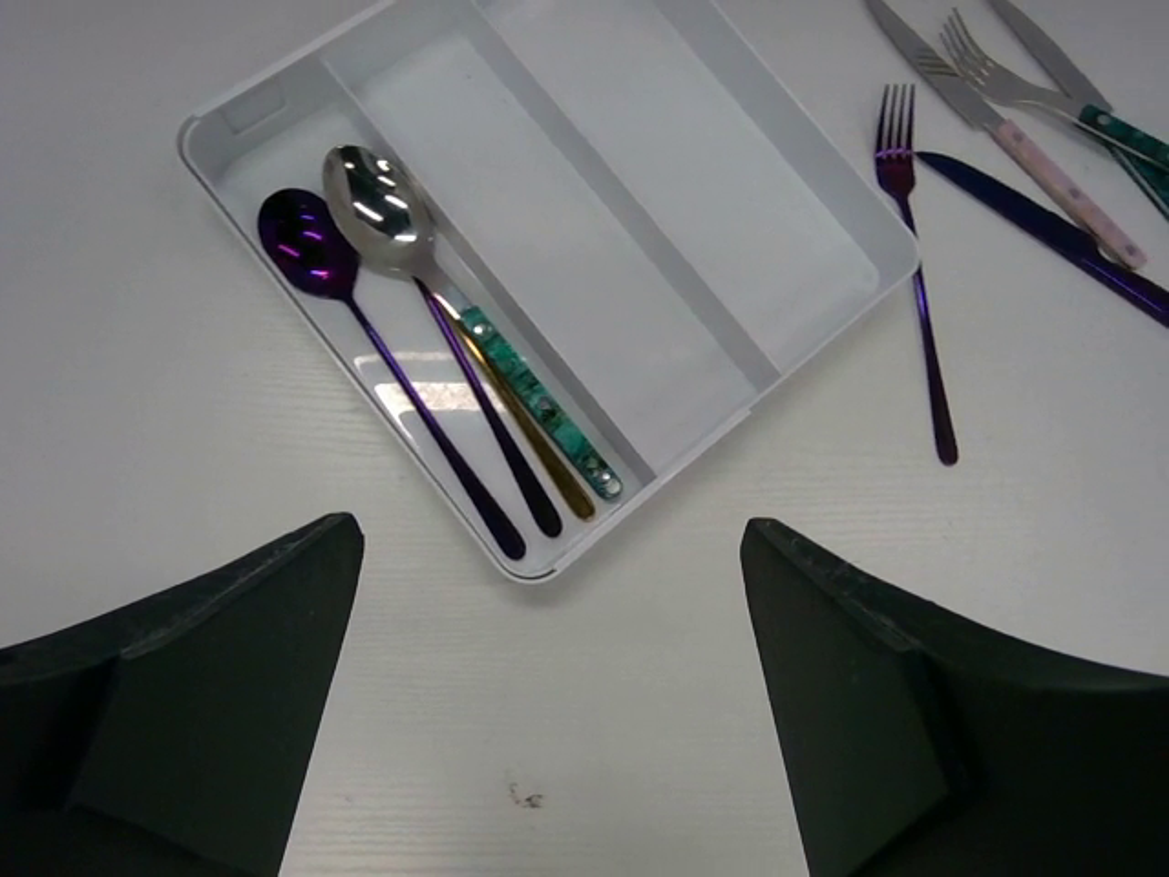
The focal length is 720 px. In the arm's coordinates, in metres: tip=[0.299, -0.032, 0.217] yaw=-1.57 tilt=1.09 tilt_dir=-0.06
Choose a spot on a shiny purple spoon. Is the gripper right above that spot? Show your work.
Shiny purple spoon: at (302, 238)
Where the gripper would land: (517, 566)
Offset right in the picture ≈ -0.106 m
Offset up in the picture ≈ 0.151 m
Picture right, in the arm's axes = (cos(yaw), sin(yaw)) = (cos(-1.57), sin(-1.57)) = (0.001, -1.000)
Picture up, in the arm's axes = (-sin(yaw), cos(yaw)) = (1.000, 0.001)
Move = offset right * picture right + offset up * picture up = -0.106 * (0.001, -1.000) + 0.151 * (1.000, 0.001) = (0.151, 0.106) m
New position = tip + move = (0.299, -0.032) + (0.151, 0.106) = (0.450, 0.074) m
Distance to move = sqrt(0.151^2 + 0.106^2) = 0.184 m
Lined up (within 0.02 m)? 0.184 >= 0.02, so no
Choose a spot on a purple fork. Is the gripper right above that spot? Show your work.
Purple fork: at (895, 128)
Where the gripper would land: (517, 566)
Offset right in the picture ≈ 0.211 m
Offset up in the picture ≈ 0.251 m
Picture right, in the arm's axes = (cos(yaw), sin(yaw)) = (cos(-1.57), sin(-1.57)) = (0.001, -1.000)
Picture up, in the arm's axes = (-sin(yaw), cos(yaw)) = (1.000, 0.001)
Move = offset right * picture right + offset up * picture up = 0.211 * (0.001, -1.000) + 0.251 * (1.000, 0.001) = (0.251, -0.211) m
New position = tip + move = (0.299, -0.032) + (0.251, -0.211) = (0.550, -0.243) m
Distance to move = sqrt(0.251^2 + (-0.211)^2) = 0.328 m
Lined up (within 0.02 m)? 0.328 >= 0.02, so no
